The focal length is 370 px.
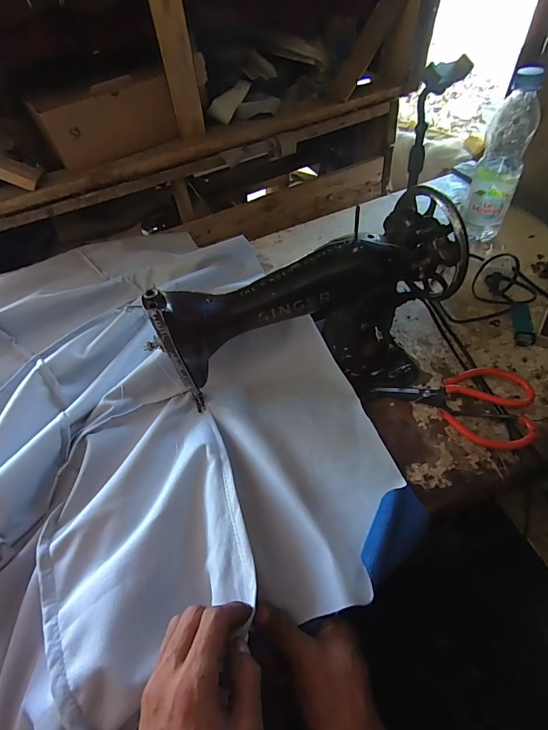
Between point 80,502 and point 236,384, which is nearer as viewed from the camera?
point 80,502

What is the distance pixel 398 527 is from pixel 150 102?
31.65 inches

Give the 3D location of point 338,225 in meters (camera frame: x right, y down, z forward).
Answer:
(0.126, -0.272, 0.729)

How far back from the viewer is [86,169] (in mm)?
681

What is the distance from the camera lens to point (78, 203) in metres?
0.70

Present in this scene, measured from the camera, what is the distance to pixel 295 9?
714 millimetres

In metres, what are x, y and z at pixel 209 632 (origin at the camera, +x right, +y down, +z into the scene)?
(-0.047, 0.195, 0.272)

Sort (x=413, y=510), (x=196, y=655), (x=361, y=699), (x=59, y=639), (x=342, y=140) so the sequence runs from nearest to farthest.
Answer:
(x=196, y=655), (x=361, y=699), (x=59, y=639), (x=413, y=510), (x=342, y=140)

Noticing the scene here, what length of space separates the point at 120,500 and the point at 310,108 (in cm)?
81.1

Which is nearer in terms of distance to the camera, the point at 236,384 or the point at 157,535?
the point at 157,535

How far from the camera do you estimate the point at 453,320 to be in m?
0.55

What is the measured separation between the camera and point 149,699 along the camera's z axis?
25.2 centimetres

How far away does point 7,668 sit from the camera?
1.113 feet

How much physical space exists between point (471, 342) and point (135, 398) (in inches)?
18.57

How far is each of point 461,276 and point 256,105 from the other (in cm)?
59.1

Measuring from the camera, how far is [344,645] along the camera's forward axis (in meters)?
0.32

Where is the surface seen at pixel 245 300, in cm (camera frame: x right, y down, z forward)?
(-3.0, -6.9, 39.4)

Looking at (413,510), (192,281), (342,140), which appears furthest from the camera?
(342,140)

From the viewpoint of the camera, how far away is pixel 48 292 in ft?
2.10

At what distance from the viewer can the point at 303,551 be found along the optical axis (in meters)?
0.38

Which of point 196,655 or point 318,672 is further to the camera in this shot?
point 318,672

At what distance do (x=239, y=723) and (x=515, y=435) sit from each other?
38.8 cm

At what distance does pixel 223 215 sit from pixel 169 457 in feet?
1.94
